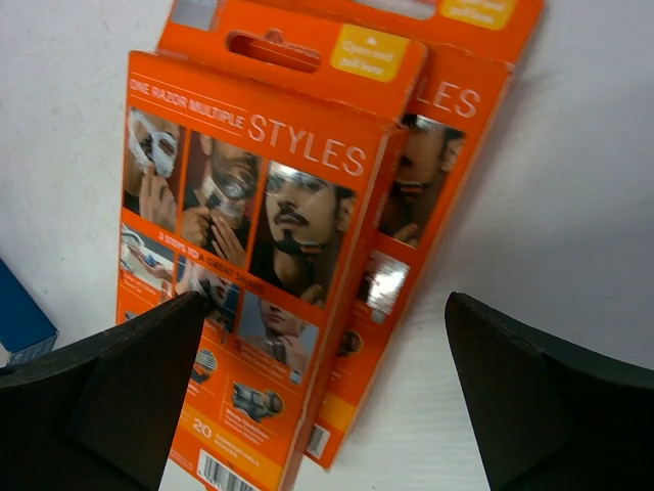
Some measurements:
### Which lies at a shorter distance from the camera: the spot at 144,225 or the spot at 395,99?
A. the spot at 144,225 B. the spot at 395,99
B

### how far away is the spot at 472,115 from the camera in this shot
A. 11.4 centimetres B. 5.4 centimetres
A

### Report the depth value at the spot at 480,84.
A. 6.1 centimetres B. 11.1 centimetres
B

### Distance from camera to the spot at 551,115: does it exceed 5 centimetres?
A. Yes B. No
A

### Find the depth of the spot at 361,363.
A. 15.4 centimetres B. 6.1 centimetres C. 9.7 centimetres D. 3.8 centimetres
A

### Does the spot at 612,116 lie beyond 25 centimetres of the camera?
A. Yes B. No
B

